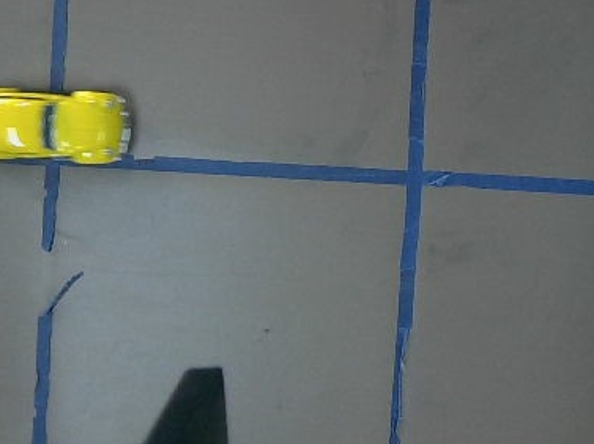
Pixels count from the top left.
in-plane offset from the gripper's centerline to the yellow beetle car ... 26cm left and 2cm up
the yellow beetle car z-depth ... 47cm
